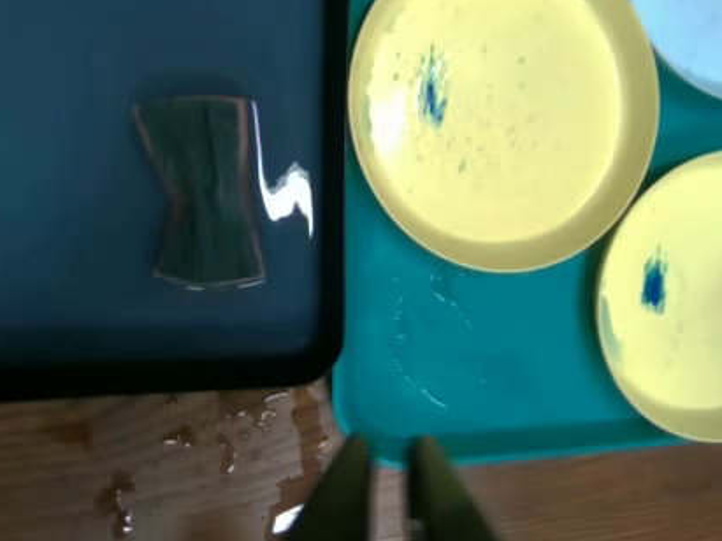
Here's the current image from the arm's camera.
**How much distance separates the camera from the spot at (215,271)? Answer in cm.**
approximately 28.5 centimeters

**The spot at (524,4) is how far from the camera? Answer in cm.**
approximately 31.5 centimeters

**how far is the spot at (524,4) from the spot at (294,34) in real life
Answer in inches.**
approximately 5.2 inches

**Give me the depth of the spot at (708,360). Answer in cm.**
approximately 37.5 centimeters

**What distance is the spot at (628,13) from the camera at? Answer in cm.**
approximately 31.3 centimeters

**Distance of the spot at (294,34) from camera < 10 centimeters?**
no

